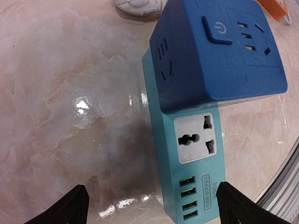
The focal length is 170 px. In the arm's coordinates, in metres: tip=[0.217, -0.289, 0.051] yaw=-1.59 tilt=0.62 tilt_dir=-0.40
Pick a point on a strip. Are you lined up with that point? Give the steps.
Strip: pixel (194, 187)
Spot straight below the gripper: (139, 177)
Gap right in the picture ~ 0.036 m
Gap up in the picture ~ -0.005 m
Picture right, in the arm's axes = (cos(yaw), sin(yaw)) = (cos(-1.59), sin(-1.59)) = (-0.019, -1.000)
Picture up, in the arm's axes = (-sin(yaw), cos(yaw)) = (1.000, -0.019)
Move = gap right * picture right + gap up * picture up = 0.036 * (-0.019, -1.000) + (-0.005) * (1.000, -0.019) = (-0.006, -0.036) m
Goal = tip + move = (0.217, -0.289) + (-0.006, -0.036) = (0.211, -0.325) m
Distance to move = sqrt((-0.006)**2 + (-0.036)**2) = 0.036 m
Lined up (within 0.02 m)? 0.036 >= 0.02, so no
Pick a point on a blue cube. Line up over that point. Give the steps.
Blue cube: pixel (219, 52)
Spot straight below the gripper: (139, 177)
Gap right in the picture ~ 0.016 m
Gap up in the picture ~ 0.068 m
Picture right, in the arm's axes = (cos(yaw), sin(yaw)) = (cos(-1.59), sin(-1.59)) = (-0.019, -1.000)
Picture up, in the arm's axes = (-sin(yaw), cos(yaw)) = (1.000, -0.019)
Move = gap right * picture right + gap up * picture up = 0.016 * (-0.019, -1.000) + 0.068 * (1.000, -0.019) = (0.068, -0.017) m
Goal = tip + move = (0.217, -0.289) + (0.068, -0.017) = (0.285, -0.306) m
Distance to move = sqrt(0.068**2 + (-0.017)**2) = 0.070 m
Lined up to begin with (within 0.02 m)? 0.070 >= 0.02, so no
